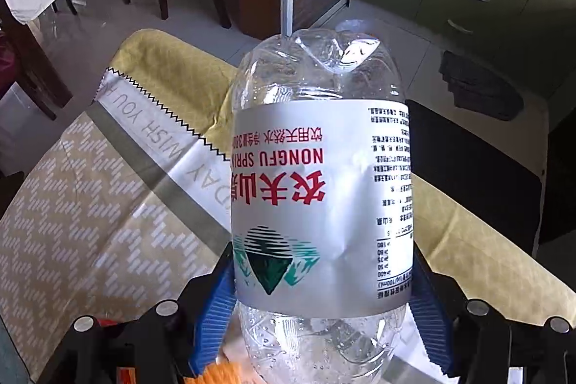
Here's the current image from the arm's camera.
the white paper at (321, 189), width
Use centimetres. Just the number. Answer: 5.5
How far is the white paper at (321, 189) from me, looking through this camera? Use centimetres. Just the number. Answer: 7.9
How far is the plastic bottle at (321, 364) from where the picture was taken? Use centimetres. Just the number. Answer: 8.8
